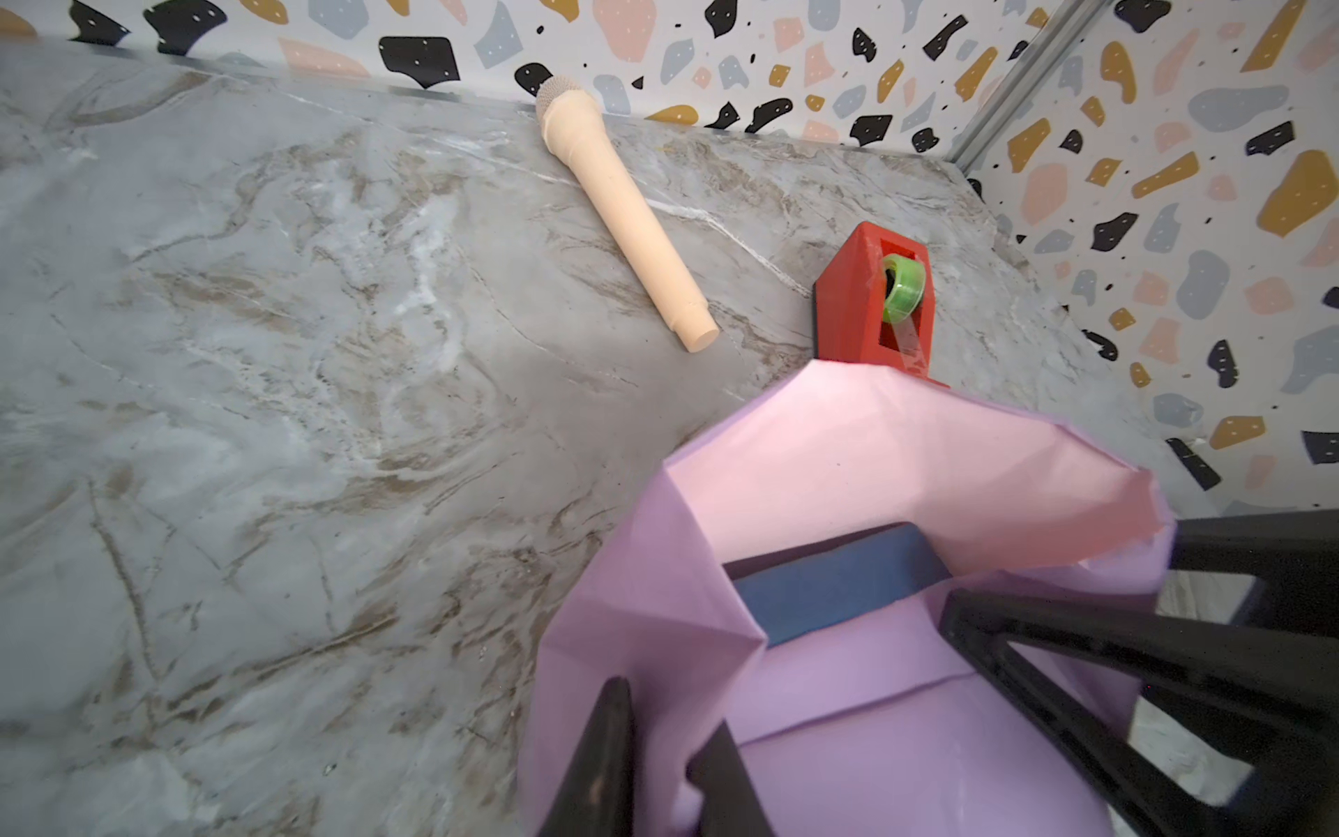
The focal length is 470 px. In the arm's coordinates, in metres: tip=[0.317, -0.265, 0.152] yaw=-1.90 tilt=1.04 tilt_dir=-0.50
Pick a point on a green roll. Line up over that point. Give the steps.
Green roll: at (904, 271)
Going straight down, the gripper lands at: (565, 735)
Gap right in the picture ≈ 0.190 m
Gap up in the picture ≈ 0.250 m
Picture right, in the arm's axes = (cos(yaw), sin(yaw)) = (cos(-1.90), sin(-1.90)) = (-0.323, -0.946)
Picture up, in the arm's axes = (-sin(yaw), cos(yaw)) = (0.946, -0.323)
Move = gap right × picture right + gap up × picture up = 0.190 × (-0.323, -0.946) + 0.250 × (0.946, -0.323) = (0.175, -0.260) m
Target = tip + move = (0.317, -0.265) + (0.175, -0.260) = (0.492, -0.525) m
Length of the move = √(0.175² + (-0.260)²) = 0.313 m
Lined up before the move (within 0.02 m)? 0.313 ≥ 0.02, so no
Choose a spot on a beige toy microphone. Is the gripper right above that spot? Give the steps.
Beige toy microphone: at (579, 144)
Going straight down, the gripper lands at: (565, 735)
Gap right in the picture ≈ -0.031 m (as if seen from straight overhead; perspective puts the point's pixel right of the landing spot)
Gap up in the picture ≈ 0.354 m
Picture right, in the arm's axes = (cos(yaw), sin(yaw)) = (cos(-1.90), sin(-1.90)) = (-0.323, -0.946)
Picture up, in the arm's axes = (-sin(yaw), cos(yaw)) = (0.946, -0.323)
Move = gap right × picture right + gap up × picture up = -0.031 × (-0.323, -0.946) + 0.354 × (0.946, -0.323) = (0.345, -0.085) m
Target = tip + move = (0.317, -0.265) + (0.345, -0.085) = (0.662, -0.350) m
Length of the move = √(0.345² + (-0.085)²) = 0.355 m
Lined up (within 0.02 m)? 0.355 ≥ 0.02, so no
